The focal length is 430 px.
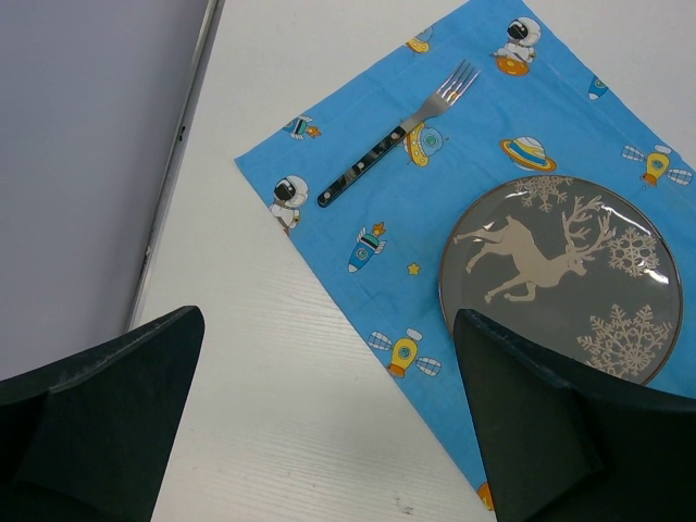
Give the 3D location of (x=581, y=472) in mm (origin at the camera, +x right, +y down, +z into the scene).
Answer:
(39, 34, 69)

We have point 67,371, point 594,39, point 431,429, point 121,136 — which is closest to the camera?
point 67,371

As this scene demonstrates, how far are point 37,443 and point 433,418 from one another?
353 millimetres

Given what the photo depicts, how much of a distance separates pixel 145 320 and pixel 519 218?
380 mm

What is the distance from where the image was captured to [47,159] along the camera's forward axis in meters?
0.33

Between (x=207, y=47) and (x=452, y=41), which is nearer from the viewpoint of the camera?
(x=452, y=41)

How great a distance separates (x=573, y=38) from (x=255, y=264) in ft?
1.36

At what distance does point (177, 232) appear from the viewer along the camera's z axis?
0.44 meters

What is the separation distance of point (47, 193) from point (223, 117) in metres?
0.20

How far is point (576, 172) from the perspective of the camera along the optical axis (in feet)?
1.36

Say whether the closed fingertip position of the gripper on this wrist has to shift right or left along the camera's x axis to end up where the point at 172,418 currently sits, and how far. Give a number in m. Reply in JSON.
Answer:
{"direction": "left", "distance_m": 0.045}

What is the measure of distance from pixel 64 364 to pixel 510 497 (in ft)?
0.35

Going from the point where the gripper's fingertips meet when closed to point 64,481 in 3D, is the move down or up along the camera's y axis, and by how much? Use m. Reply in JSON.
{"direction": "down", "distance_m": 0.022}

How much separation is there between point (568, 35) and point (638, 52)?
7.3cm

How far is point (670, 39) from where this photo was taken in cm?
44.2

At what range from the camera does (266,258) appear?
1.394ft

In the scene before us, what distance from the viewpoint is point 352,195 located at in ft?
1.41

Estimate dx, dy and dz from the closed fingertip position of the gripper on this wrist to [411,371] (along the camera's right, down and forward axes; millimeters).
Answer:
(68, 78, 240)

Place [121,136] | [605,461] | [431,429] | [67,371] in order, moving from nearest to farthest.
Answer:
[605,461] < [67,371] < [431,429] < [121,136]

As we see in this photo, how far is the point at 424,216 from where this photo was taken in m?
0.42

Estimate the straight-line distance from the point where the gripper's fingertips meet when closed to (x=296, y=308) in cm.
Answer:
26.6

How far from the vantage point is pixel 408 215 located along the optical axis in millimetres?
419

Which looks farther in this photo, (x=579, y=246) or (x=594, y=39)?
(x=594, y=39)

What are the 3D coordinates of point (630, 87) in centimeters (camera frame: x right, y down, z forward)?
(29.6, -18.7, 43.4)

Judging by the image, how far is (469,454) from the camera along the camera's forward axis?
37.1cm

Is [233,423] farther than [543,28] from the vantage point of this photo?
No

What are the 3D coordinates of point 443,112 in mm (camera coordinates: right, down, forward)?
(104, -162, 440)
